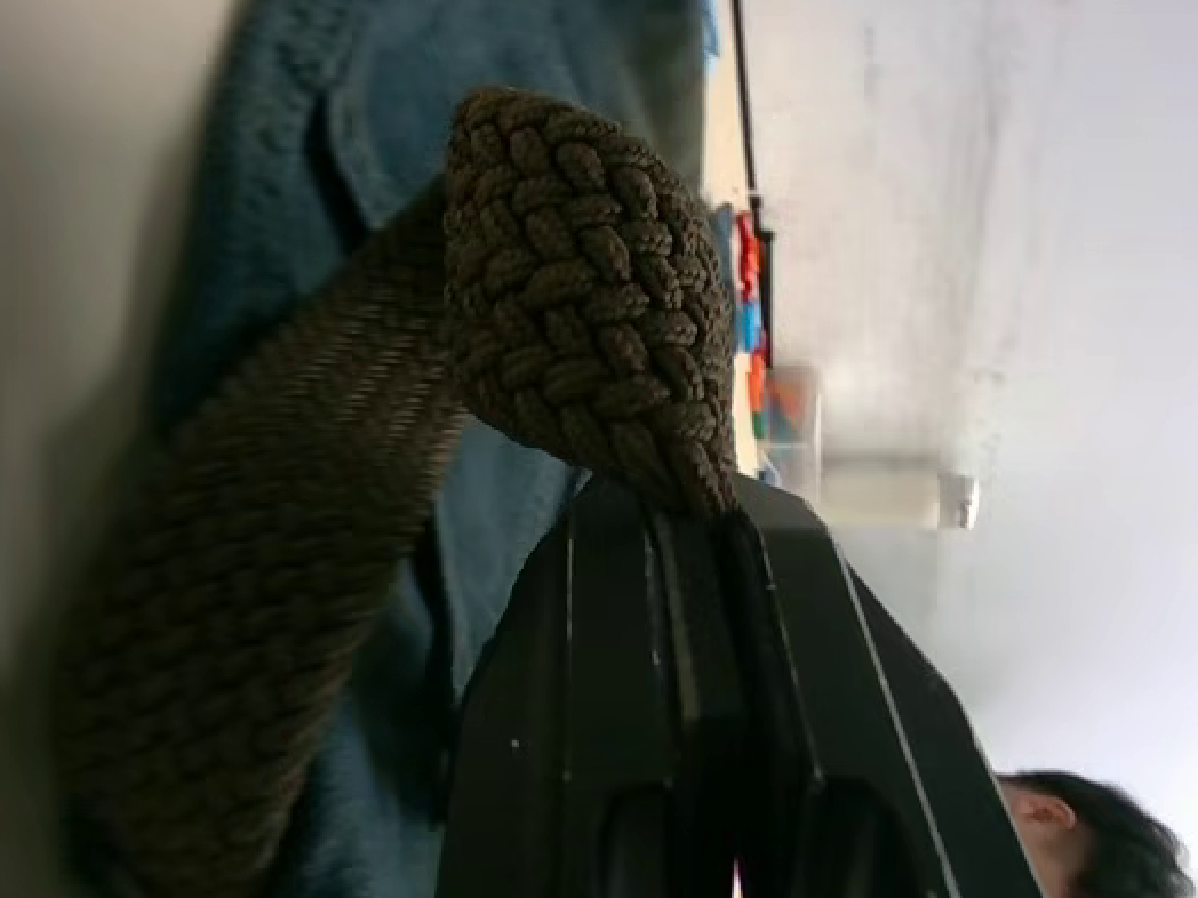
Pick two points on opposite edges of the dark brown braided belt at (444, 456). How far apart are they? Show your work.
Actual size ~ 8.8 cm
Edge pixels: (85, 816), (699, 202)
Size in pixels = sqrt((699 - 85)**2 + (816 - 202)**2) = 868 px
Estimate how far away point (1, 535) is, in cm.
9.0
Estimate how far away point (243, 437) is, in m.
0.10
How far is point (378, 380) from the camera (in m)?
0.11
